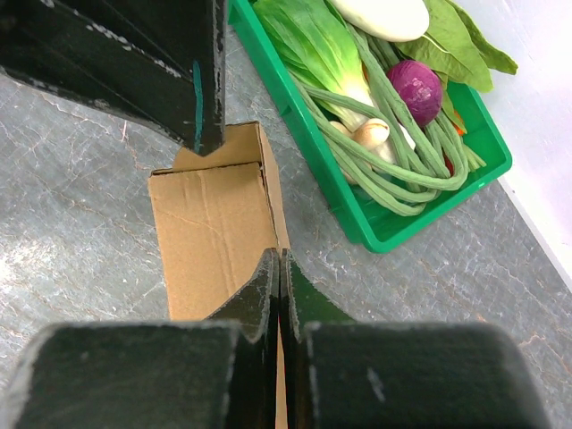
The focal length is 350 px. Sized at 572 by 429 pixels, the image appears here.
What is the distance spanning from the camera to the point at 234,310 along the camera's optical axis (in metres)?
0.09

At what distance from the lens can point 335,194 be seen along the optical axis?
1.243ft

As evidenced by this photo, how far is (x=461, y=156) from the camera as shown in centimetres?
41.7

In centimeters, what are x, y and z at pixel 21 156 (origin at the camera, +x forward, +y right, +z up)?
(32.0, -24.4, 5.4)

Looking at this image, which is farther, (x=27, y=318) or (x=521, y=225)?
(x=521, y=225)

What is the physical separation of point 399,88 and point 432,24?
80mm

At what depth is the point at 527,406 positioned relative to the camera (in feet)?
0.10

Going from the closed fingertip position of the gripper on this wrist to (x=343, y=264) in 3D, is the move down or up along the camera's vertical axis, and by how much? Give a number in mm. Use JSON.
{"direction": "down", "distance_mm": 39}

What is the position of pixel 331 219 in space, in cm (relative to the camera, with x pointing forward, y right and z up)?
(41.1, 5.5, -0.5)

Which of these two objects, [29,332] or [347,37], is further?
[347,37]

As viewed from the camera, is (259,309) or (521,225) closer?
(259,309)

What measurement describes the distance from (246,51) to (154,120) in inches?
13.32

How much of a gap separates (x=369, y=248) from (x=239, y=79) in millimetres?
241

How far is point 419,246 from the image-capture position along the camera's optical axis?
445mm

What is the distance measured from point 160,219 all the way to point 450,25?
379mm

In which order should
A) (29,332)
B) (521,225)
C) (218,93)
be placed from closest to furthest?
1. (218,93)
2. (29,332)
3. (521,225)

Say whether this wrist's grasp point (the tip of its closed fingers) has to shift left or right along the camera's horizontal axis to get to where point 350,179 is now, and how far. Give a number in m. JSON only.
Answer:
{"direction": "right", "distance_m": 0.072}

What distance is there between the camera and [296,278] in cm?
10.9

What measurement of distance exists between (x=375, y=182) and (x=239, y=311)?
29.5 centimetres

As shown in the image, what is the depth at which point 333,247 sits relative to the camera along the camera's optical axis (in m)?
0.41

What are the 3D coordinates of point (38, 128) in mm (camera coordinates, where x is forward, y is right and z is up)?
(329, -234, 83)

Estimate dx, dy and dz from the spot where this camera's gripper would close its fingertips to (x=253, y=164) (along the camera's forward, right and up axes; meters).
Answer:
(0.035, -0.014, 0.045)

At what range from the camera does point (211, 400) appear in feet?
0.10

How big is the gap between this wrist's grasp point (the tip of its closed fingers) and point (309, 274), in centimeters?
24.8

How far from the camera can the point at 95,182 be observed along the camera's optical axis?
0.34 metres

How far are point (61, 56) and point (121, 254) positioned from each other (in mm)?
270

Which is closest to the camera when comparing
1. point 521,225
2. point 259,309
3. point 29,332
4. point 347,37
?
point 259,309
